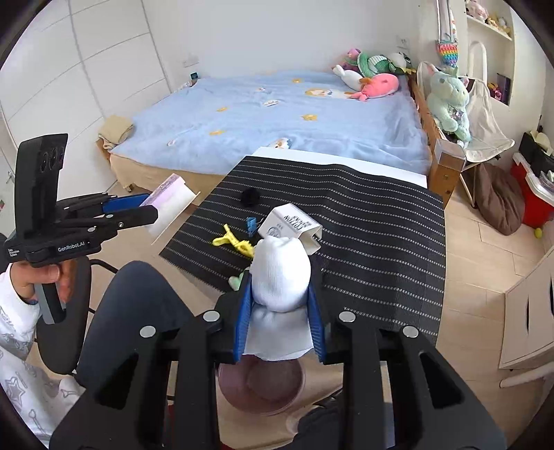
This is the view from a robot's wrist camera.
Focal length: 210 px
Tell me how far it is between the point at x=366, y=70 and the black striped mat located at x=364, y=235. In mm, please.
1175 millimetres
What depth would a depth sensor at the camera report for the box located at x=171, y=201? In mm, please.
189 millimetres
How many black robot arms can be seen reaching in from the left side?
There is one black robot arm on the left.
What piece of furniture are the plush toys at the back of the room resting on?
The bed
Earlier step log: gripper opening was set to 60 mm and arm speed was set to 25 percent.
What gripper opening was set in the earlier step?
The gripper opening was set to 60 mm.
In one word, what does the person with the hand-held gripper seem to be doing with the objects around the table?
Tidying
